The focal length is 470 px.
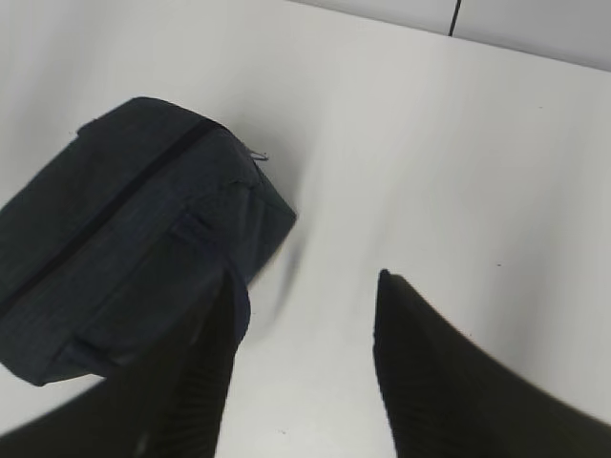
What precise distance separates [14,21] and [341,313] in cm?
54.6

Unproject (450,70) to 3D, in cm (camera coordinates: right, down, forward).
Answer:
(14.9, -14.8, 49.3)

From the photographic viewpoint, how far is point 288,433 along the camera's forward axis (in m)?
0.434

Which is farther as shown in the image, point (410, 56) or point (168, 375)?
point (410, 56)

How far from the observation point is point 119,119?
319mm

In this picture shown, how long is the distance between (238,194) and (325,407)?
22.8 cm

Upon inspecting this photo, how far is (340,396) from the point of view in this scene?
1.427 ft

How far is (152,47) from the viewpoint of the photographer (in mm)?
556

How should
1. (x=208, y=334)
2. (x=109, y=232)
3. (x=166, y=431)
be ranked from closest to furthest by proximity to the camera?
(x=166, y=431) < (x=208, y=334) < (x=109, y=232)

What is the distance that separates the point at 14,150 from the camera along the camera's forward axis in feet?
1.808

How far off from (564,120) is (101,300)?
17.31 inches

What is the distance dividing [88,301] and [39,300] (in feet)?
0.097

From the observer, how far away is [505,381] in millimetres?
75

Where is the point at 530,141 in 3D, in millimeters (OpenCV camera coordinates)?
(218, -69, 463)

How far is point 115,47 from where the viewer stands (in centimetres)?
56.3

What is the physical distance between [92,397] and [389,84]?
1.556ft

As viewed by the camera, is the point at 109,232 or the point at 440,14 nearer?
the point at 109,232

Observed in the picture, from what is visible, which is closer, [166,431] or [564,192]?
[166,431]

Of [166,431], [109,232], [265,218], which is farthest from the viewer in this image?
[265,218]

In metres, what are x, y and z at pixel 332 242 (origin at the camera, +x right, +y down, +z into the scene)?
(0.025, 0.031, 0.469)

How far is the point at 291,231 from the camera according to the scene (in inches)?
18.83

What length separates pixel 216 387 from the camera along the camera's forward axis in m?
0.101

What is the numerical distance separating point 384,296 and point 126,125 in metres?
0.258
